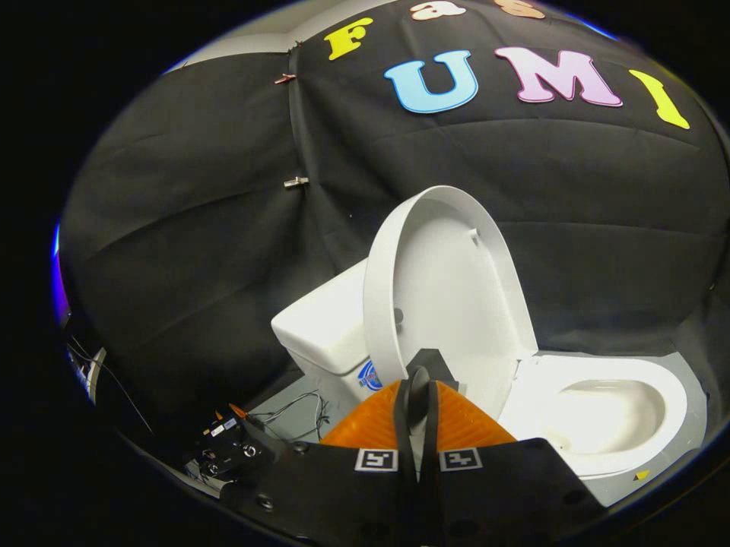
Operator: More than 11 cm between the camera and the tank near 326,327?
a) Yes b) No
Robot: a
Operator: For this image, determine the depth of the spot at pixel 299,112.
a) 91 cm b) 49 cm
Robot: a
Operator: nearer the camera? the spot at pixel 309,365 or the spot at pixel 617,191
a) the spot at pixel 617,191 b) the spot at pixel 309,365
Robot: b
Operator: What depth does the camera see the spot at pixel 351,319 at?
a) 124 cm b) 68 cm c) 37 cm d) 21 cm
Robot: d
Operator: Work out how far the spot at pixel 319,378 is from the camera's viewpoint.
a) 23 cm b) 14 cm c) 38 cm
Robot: a
